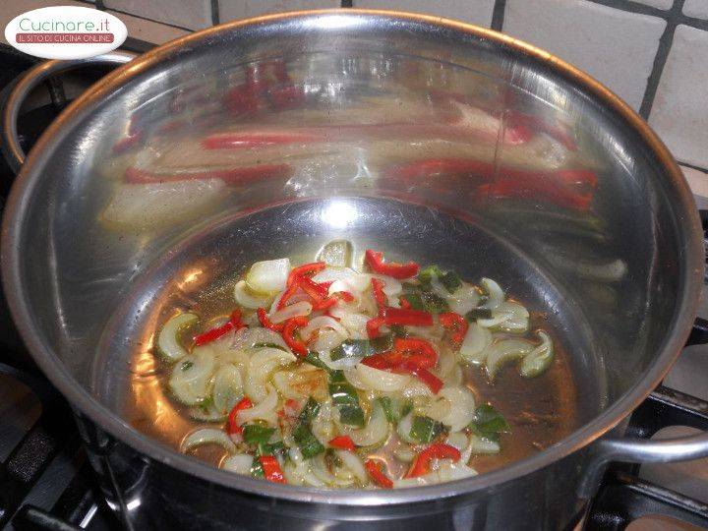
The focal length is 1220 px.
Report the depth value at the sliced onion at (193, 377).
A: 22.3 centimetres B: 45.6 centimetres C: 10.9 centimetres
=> B
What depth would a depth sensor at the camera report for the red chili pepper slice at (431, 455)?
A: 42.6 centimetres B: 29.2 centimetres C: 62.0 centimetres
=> A
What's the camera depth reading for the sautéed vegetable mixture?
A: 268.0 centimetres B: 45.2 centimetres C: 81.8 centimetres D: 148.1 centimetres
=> B
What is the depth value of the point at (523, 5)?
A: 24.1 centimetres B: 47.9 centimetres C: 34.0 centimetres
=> B
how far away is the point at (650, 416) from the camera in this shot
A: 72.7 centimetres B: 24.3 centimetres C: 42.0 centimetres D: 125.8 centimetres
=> C
